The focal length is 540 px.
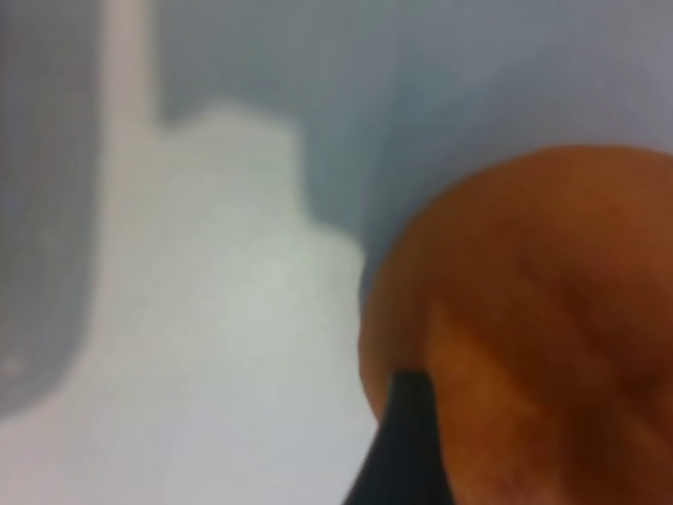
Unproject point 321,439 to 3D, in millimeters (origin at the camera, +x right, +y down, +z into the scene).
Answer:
(-4, 39, 108)

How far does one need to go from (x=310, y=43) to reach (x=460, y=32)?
2.3cm

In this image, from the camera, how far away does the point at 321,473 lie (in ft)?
0.363

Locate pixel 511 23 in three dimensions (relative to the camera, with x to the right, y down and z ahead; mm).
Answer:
(26, -33, 84)

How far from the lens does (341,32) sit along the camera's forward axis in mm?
83

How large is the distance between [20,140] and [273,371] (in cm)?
5.8

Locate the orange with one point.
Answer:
[547,305]

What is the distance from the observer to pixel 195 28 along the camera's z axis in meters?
0.083

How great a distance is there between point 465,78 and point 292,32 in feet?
0.092

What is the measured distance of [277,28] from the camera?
83 millimetres

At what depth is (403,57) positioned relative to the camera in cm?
8.5

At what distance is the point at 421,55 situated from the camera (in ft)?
0.279

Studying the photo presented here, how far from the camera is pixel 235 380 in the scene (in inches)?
4.04

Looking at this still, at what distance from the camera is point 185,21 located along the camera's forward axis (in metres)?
0.083
